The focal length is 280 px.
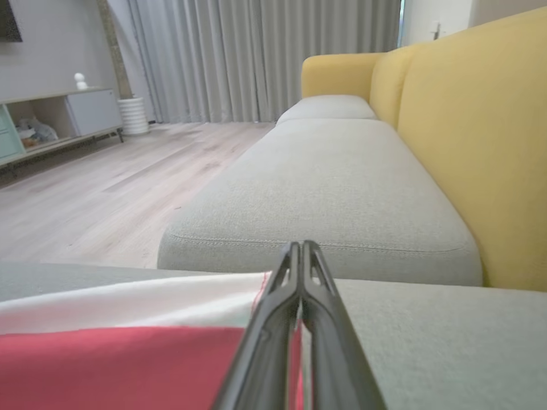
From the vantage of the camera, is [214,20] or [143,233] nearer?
[143,233]

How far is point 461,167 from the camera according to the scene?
1.822 feet

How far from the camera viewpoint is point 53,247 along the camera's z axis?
116.1 centimetres

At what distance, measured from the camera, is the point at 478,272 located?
0.402 m

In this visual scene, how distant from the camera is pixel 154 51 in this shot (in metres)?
3.533

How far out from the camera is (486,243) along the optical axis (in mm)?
427

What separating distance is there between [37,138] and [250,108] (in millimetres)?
2097

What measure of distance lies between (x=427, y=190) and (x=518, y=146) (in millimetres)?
185

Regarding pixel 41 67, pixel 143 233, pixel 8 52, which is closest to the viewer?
pixel 143 233

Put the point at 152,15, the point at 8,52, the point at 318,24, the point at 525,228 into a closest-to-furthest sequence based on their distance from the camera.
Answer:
the point at 525,228 < the point at 8,52 < the point at 318,24 < the point at 152,15

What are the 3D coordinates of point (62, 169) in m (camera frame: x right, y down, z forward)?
(-1.531, -0.251, 2.167)

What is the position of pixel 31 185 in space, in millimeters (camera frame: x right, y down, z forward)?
(-1542, -119, 1895)

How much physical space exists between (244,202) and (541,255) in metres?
0.466

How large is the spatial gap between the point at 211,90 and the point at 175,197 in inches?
95.99

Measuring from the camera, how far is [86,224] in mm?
1337

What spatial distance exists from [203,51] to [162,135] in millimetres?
1149

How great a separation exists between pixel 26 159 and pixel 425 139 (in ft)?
9.554

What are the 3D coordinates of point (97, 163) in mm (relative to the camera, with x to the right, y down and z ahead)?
(-1350, -317, 2288)

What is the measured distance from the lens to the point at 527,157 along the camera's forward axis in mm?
360

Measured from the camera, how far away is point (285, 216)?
0.483 m

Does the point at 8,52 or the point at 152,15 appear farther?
the point at 152,15

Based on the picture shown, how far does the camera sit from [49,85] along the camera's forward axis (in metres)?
2.513
